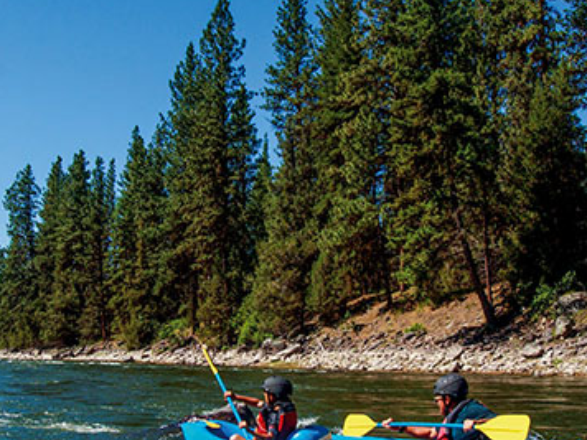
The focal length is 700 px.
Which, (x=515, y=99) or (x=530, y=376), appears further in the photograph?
(x=515, y=99)

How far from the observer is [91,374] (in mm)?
28327

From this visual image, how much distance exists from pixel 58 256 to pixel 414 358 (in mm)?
37670

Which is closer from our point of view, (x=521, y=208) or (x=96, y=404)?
(x=96, y=404)

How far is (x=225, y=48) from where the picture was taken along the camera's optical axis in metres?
44.6

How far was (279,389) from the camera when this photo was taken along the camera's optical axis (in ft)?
28.9

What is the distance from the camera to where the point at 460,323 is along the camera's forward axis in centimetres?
2787

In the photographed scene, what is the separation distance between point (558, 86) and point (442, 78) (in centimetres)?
504

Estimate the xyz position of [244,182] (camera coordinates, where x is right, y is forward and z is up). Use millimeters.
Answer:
(-3178, 45199, 2387)

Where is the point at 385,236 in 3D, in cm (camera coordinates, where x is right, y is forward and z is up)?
(409, 3174, -78)

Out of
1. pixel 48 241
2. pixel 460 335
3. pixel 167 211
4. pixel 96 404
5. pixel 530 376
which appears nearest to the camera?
pixel 96 404

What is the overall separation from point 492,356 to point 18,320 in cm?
4973

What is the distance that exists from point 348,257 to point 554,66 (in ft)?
41.2

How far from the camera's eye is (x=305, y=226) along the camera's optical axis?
34.7 meters

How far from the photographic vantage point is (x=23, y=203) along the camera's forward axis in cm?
6587

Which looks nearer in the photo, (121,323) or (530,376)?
(530,376)

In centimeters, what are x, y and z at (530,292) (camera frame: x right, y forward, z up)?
(902, 2700, -281)

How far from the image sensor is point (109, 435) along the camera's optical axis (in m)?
12.0

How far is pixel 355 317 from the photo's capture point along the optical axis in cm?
3296

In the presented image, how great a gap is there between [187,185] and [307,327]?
537 inches

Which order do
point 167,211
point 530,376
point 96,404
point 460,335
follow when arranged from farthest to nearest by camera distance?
point 167,211
point 460,335
point 530,376
point 96,404

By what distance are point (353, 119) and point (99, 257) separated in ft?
92.4

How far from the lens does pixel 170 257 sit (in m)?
42.5
